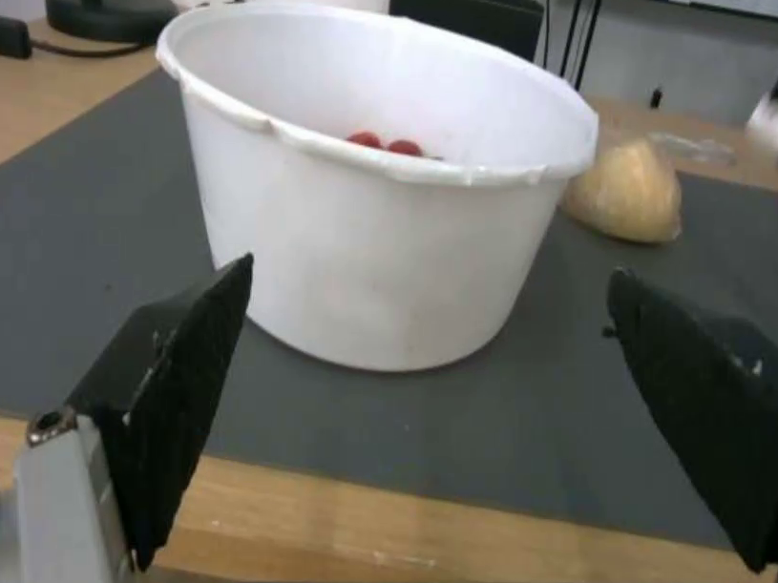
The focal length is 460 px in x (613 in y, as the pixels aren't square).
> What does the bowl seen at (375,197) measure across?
approx. 16.7 cm
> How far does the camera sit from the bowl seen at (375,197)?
approx. 17.2 cm
